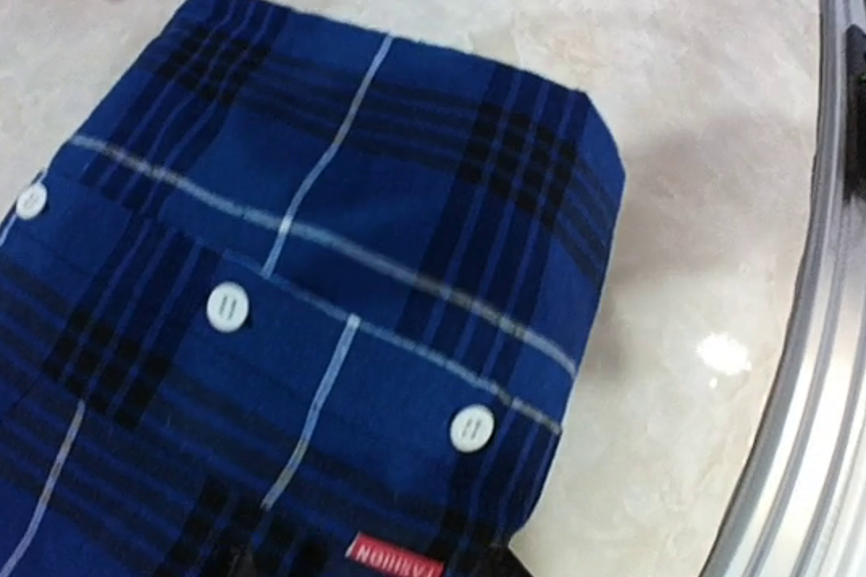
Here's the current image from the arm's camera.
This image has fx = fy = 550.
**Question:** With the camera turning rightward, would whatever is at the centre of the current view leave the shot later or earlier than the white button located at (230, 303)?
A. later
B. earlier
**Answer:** A

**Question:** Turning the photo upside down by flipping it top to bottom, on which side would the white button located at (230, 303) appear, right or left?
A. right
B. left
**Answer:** B

